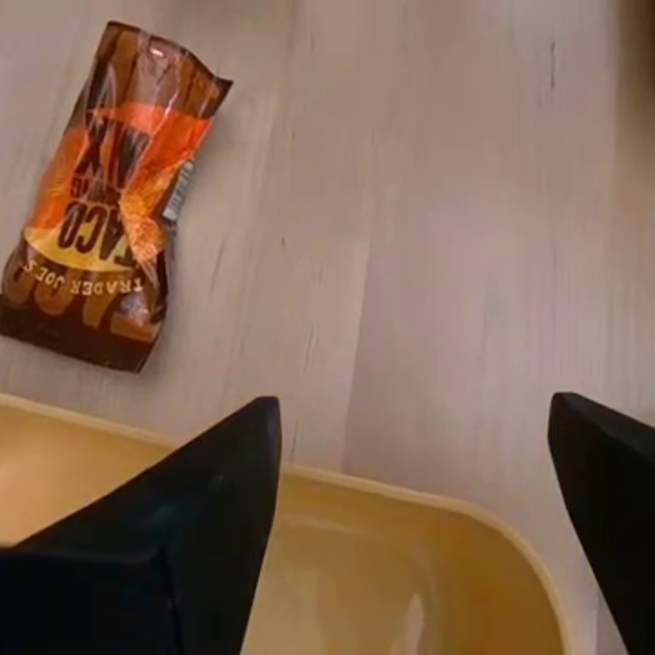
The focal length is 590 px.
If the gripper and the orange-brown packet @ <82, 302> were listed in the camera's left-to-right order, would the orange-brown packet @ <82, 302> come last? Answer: no
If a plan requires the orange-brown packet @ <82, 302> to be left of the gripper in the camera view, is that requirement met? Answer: yes
